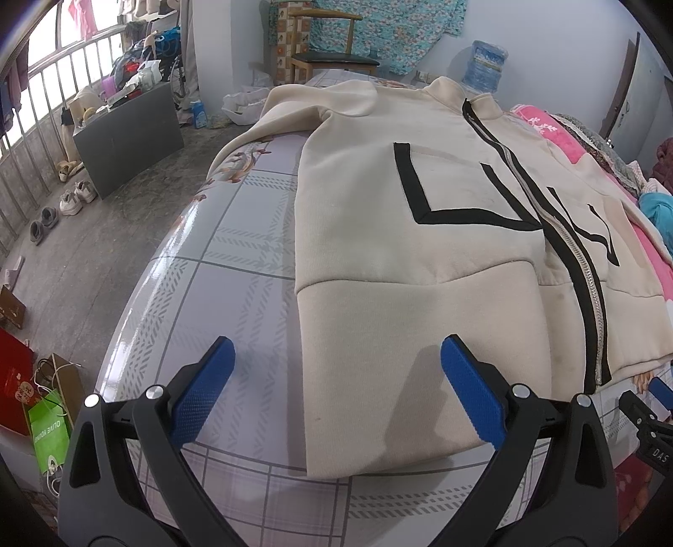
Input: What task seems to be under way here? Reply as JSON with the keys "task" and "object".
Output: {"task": "handling a laid-out garment, probably to fold it", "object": "cream zip-up jacket"}
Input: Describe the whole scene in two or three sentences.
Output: A cream garment with a front zip and black trim lies spread on a surface with a glossy, patterned cover, and dark gripper parts with blue pads reach in from the bottom edge. Behind it are a wooden chair, a blue patterned cloth and a large clear blue water bottle near a pale wall. On the left are a concrete floor with shoes, a grey block with items piled on it, and a railing by a bright opening.
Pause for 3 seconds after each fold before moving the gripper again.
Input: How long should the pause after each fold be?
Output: 3 seconds
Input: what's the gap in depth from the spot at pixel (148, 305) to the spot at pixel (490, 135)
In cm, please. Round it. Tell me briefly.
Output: Something like 21 cm.
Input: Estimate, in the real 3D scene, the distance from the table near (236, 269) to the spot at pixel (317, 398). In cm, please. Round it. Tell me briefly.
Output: approx 9 cm
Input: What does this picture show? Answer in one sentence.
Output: A cream zip-up jacket with black trim is laid out on a covered table in a cluttered room, with black and blue gripper fingers at the bottom of the view.
